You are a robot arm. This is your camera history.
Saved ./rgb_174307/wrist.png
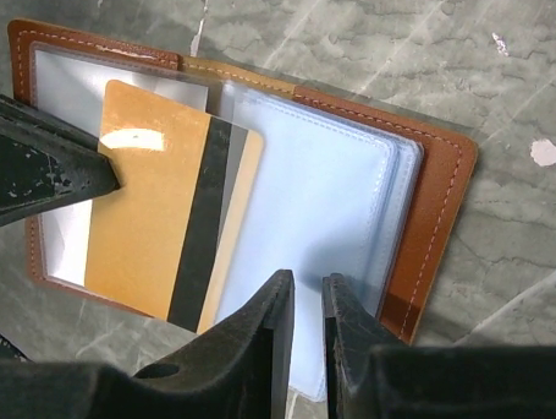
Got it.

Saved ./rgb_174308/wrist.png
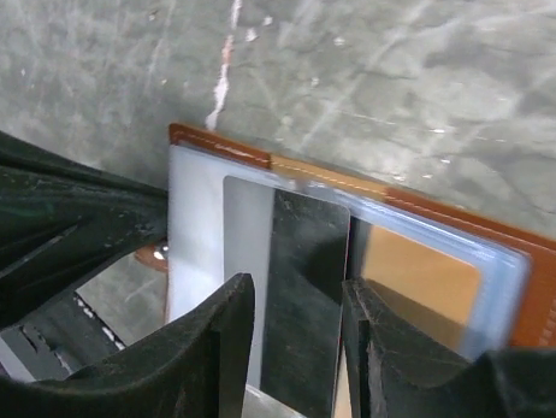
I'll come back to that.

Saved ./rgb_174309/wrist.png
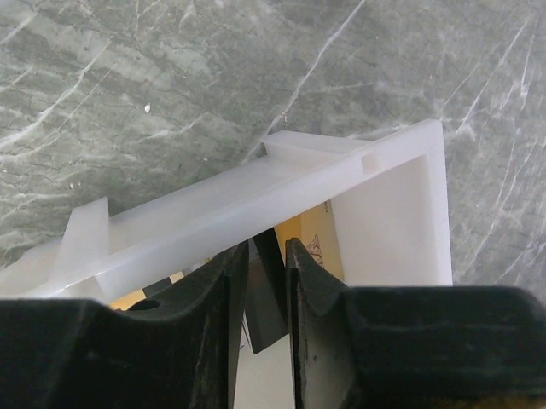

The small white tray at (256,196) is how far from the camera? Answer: 9.6 cm
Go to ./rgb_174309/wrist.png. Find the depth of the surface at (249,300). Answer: 16.4 cm
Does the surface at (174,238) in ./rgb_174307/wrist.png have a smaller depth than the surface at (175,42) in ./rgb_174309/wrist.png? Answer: nope
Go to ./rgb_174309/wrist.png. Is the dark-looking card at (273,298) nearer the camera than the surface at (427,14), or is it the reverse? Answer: the dark-looking card at (273,298)
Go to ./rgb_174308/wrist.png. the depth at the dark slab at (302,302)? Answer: 16.5 cm
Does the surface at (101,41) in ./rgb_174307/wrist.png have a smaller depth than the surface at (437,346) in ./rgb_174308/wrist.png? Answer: nope
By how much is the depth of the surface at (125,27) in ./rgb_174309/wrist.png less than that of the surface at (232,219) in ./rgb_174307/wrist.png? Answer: 3.0 cm
